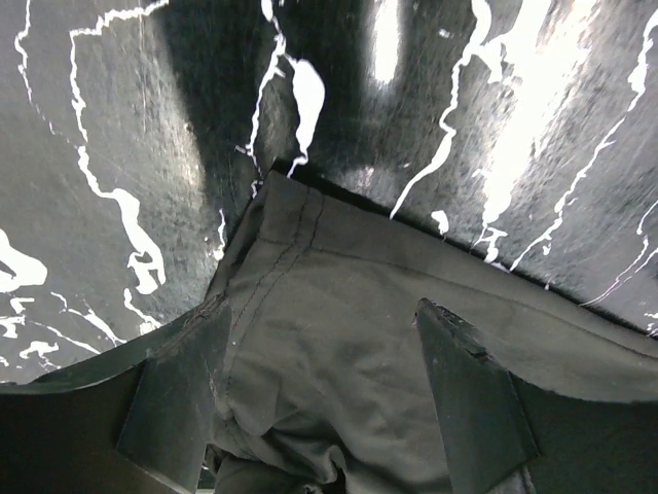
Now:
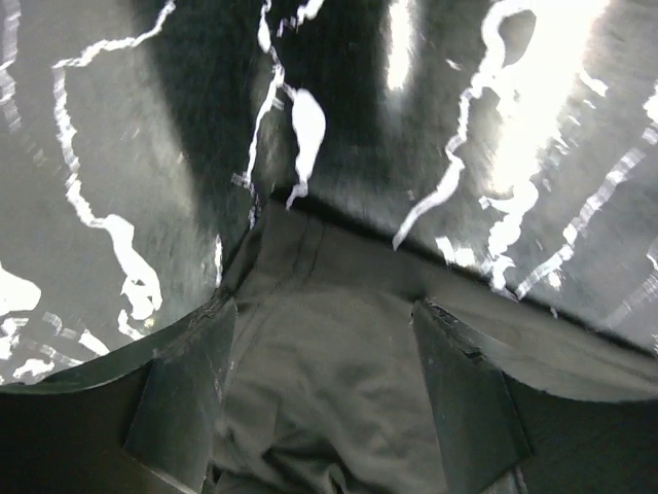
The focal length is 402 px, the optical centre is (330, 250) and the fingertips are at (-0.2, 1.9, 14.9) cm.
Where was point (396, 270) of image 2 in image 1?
[393, 242]
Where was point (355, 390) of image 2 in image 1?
[354, 368]
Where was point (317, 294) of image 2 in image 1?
[317, 269]
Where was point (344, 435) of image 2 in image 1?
[344, 416]
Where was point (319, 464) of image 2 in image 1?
[319, 445]
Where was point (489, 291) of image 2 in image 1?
[482, 262]
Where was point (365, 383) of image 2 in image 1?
[364, 360]
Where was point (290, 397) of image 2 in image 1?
[290, 378]
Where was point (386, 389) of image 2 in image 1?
[384, 367]
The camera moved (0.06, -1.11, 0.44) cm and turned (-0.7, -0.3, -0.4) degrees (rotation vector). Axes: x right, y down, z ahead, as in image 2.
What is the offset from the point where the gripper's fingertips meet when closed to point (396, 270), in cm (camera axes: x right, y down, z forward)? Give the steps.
Same point in image 1: (393, 242)
Lens distortion: small
With the camera's turn undone = (393, 242) rotated by (0.7, 0.3, 0.4) degrees = (395, 238)
Parallax in y = 238 - 270 = -32 px
Pixels from centre = 238 - 250 = -12 px
Depth = (focal length · move down - pixels from centre · move ahead) / parallax = (402 · (-1.11) - (-12) · 0.44) / (-32) = (-446.22 - (-5.28)) / (-32) = -440.94 / (-32) = 13.8 cm
Right of the camera = (x - centre x) · depth / focal length = (396 - 330) · 13.8 / 402 = 2.3 cm
Down from the camera = (y - centre y) · depth / focal length = (270 - 250) · 13.8 / 402 = 0.7 cm
Offset = (right, down, depth) - fingertips = (2.3, 0.7, 13.8) - (-0.2, 1.9, 14.9) = (2.5, -1.2, -1.1) cm
Is that point where the fingertips would close? maybe
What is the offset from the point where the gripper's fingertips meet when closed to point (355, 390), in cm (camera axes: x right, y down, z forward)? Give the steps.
Same point in image 1: (354, 368)
Lens distortion: small
With the camera's turn undone = (354, 368) rotated by (0.7, 0.3, 0.4) degrees = (355, 363)
Parallax in y = 363 - 390 = -27 px
Pixels from centre = 363 - 250 = 113 px
Depth = (focal length · move down - pixels from centre · move ahead) / parallax = (402 · (-1.11) - 113 · 0.44) / (-27) = (-446.22 - 49.72) / (-27) = -495.94 / (-27) = 18.4 cm
Right of the camera = (x - centre x) · depth / focal length = (355 - 330) · 18.4 / 402 = 1.1 cm
Down from the camera = (y - centre y) · depth / focal length = (390 - 250) · 18.4 / 402 = 6.4 cm
Offset = (right, down, depth) - fingertips = (1.1, 6.4, 18.4) - (-0.2, 1.9, 14.9) = (1.3, 4.5, 3.5) cm
Is that point where the fingertips would close? no
